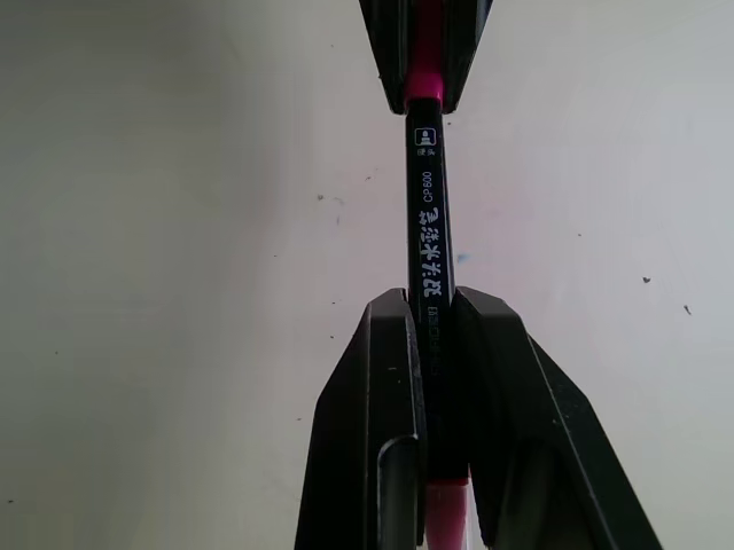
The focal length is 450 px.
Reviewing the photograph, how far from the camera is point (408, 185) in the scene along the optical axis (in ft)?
0.319

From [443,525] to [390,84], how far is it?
9.3cm

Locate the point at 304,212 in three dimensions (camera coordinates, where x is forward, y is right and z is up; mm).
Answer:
(158, -20, 22)

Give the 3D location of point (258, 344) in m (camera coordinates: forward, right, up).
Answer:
(0.141, -0.032, -0.022)

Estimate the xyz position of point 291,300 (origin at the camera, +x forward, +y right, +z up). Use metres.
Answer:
(0.148, -0.023, -0.009)

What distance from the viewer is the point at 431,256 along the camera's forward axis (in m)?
0.090

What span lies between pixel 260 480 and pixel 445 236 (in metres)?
0.087

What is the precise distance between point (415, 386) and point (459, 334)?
20 millimetres

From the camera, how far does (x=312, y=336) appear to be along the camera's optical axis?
14.6 centimetres

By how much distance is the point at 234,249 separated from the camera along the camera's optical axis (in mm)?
149

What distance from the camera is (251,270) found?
0.148 meters

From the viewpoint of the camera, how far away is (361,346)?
7.2 cm

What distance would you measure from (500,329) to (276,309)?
8.9cm

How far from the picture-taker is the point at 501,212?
0.169 metres

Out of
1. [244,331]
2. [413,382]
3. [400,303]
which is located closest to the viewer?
[413,382]

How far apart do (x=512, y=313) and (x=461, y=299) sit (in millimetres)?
11

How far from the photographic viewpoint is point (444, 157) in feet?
0.325

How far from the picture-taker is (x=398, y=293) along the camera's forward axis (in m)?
0.094

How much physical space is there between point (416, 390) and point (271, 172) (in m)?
0.115

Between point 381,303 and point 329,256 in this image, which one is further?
point 329,256

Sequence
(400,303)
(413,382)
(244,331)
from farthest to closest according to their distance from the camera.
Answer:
(244,331)
(400,303)
(413,382)

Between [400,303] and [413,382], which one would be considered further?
[400,303]

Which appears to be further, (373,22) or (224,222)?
(224,222)
